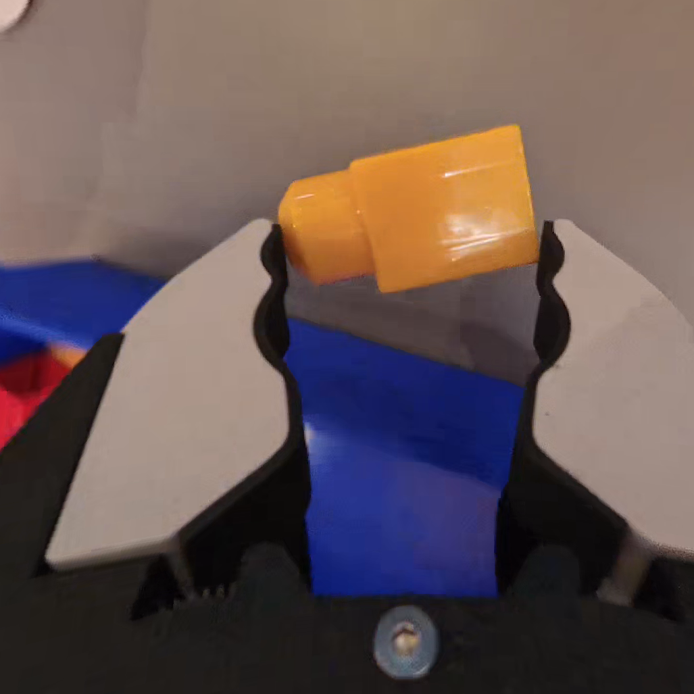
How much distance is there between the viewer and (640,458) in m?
0.068

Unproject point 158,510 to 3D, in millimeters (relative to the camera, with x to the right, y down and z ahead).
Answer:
(-21, 18, 71)

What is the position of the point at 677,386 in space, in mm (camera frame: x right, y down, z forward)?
(49, 5, 76)

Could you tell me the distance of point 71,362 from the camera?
30.8 centimetres

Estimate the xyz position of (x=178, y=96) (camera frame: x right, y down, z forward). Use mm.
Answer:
(-84, -130, 271)

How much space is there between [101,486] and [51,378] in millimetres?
262

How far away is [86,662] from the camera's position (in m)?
0.056

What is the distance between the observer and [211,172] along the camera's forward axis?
28.0cm

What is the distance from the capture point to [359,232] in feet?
0.399

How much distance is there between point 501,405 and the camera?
0.758 feet

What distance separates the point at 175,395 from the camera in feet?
0.276

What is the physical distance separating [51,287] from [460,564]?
243 millimetres

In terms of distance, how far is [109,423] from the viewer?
82 mm

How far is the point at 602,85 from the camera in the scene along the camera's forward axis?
0.664 feet
